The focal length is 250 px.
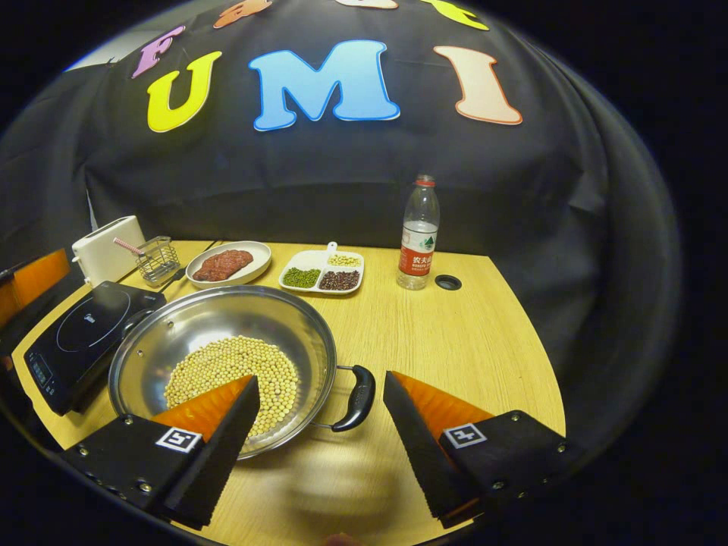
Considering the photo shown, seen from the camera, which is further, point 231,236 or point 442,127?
point 231,236

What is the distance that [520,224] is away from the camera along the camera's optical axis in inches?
19.66

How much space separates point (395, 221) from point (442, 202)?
0.405 feet

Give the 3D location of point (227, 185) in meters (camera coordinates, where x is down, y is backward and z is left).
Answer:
(-0.275, -0.538, 0.355)

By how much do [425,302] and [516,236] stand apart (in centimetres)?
34.0

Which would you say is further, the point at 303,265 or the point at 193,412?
the point at 303,265

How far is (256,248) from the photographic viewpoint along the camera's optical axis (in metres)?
0.55

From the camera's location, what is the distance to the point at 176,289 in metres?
0.41

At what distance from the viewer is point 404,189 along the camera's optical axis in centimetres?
51.0

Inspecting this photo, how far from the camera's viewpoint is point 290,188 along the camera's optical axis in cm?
53.7

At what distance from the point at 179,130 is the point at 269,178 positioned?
0.37 m

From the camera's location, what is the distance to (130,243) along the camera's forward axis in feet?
1.39

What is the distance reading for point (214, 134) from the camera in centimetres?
45.5

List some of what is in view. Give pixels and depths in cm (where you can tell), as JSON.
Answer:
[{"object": "table", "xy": [467, 341], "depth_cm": 32.6}, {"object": "induction cooktop", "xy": [84, 341]}, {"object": "pot", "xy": [224, 356], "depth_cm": 26.0}]

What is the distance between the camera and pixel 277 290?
0.31m

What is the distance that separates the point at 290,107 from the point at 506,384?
2.335 ft

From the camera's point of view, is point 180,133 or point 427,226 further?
point 180,133

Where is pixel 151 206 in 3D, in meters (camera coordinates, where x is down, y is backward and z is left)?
(-0.282, -0.581, 0.729)
